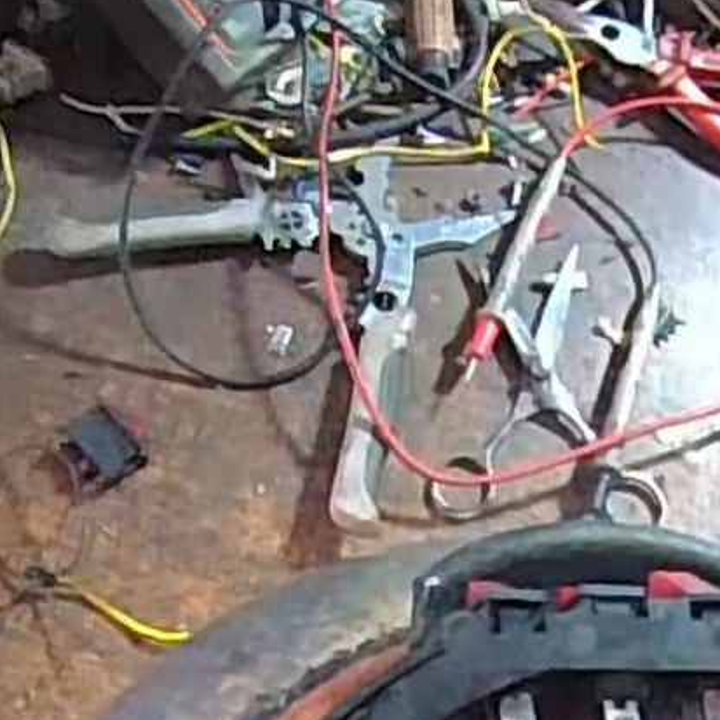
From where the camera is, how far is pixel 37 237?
0.517m

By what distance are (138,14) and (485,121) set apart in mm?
165

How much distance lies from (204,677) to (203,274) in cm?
23.3

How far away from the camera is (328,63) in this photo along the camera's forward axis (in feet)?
1.854

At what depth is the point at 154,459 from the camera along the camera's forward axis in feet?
1.575

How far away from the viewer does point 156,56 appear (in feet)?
1.767

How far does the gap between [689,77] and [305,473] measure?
0.260 metres

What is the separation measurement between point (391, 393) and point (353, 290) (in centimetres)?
5.2

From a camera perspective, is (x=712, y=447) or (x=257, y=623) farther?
(x=712, y=447)

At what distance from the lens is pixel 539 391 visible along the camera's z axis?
0.505 meters

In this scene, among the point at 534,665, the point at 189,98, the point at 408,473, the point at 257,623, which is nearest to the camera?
the point at 534,665

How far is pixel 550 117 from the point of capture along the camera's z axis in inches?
22.68

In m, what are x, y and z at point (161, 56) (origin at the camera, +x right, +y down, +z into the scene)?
(-0.088, -0.135, 0.536)

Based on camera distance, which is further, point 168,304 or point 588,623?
point 168,304

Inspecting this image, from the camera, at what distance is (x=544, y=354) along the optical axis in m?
0.509

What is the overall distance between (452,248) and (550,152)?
7.4 cm

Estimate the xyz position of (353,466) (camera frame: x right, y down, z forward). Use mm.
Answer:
(-3, 39, 466)

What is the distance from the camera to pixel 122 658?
444 millimetres

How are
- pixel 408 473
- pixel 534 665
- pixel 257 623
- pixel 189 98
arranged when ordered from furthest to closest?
pixel 189 98 > pixel 408 473 > pixel 257 623 > pixel 534 665

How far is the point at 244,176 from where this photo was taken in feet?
1.783

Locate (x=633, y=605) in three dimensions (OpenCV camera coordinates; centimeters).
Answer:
(5.4, 4.9, 25.5)

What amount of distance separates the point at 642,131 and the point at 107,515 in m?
0.297

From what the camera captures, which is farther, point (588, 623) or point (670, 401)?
point (670, 401)
